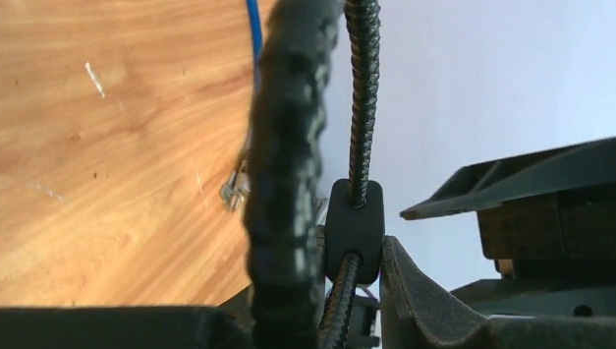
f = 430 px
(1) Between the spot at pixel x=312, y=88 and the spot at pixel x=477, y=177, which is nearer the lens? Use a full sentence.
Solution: The nearer to the camera, of the spot at pixel x=477, y=177 and the spot at pixel x=312, y=88, is the spot at pixel x=312, y=88.
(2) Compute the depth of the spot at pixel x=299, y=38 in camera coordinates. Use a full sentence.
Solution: From the lens, the spot at pixel x=299, y=38 is about 51 mm away.
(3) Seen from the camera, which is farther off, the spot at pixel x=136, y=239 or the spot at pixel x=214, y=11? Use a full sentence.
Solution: Of the spot at pixel x=136, y=239 and the spot at pixel x=214, y=11, the more distant from the viewpoint is the spot at pixel x=214, y=11.
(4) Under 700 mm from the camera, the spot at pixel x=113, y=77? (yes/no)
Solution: yes
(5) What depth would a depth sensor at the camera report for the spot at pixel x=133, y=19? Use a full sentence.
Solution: The photo places the spot at pixel x=133, y=19 at a depth of 371 mm.
